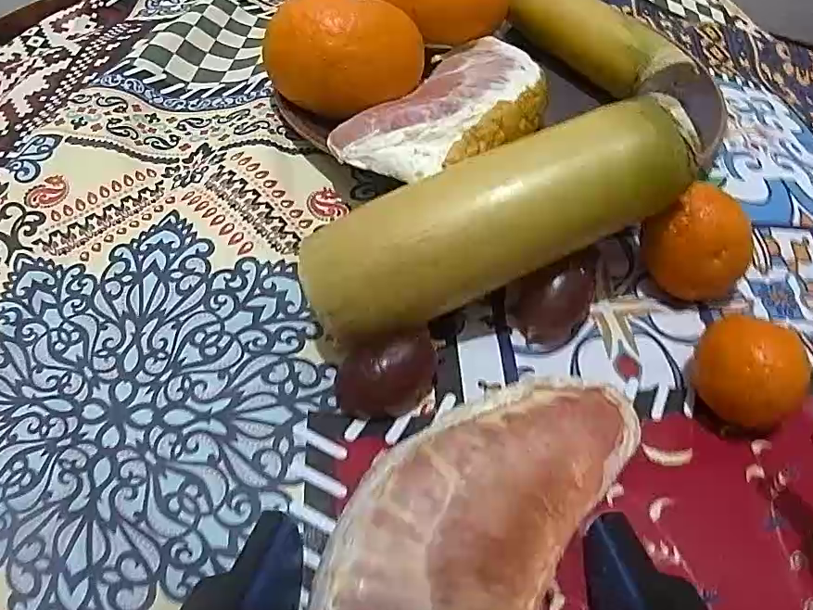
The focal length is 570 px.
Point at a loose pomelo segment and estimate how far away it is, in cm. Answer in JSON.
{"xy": [464, 589], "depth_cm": 10.0}
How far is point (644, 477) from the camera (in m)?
0.133
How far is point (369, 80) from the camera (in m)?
0.183
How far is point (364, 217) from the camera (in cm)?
13.8
